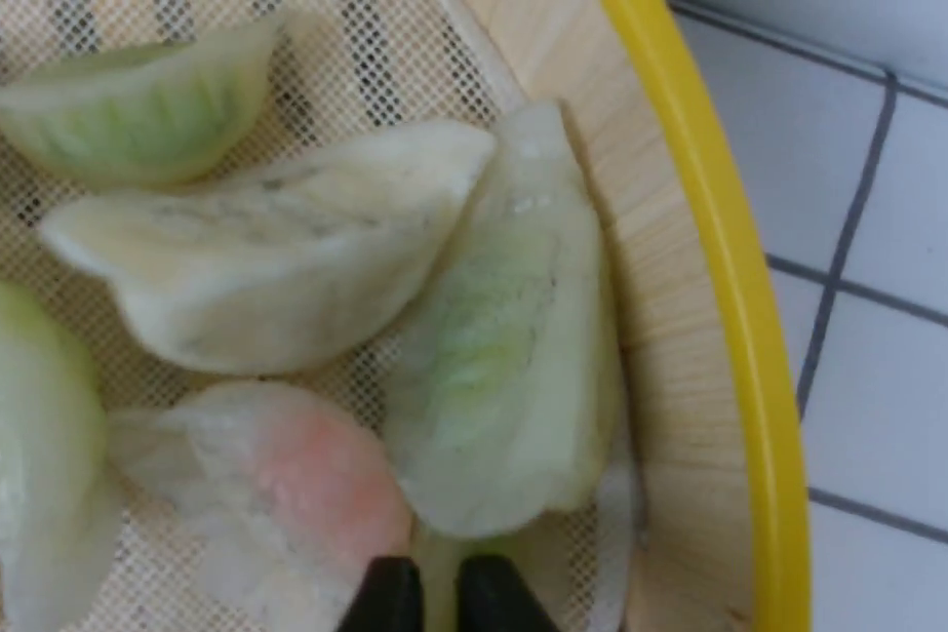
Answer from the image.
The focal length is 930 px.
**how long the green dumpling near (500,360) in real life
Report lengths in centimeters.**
Approximately 5.7 centimeters.

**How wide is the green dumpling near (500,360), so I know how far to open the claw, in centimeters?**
2.8 centimeters or so.

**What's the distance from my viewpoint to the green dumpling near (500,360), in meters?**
About 0.119 meters from the camera.

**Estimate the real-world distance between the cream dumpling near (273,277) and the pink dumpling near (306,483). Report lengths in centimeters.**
Best guess: 2.8 centimeters.

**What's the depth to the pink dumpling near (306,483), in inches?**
About 4.8 inches.

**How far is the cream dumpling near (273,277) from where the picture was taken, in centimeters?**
Close to 11.1 centimeters.

